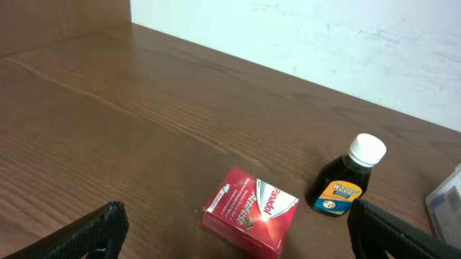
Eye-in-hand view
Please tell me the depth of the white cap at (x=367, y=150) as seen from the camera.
231 millimeters

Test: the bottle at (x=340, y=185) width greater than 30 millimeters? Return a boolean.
True

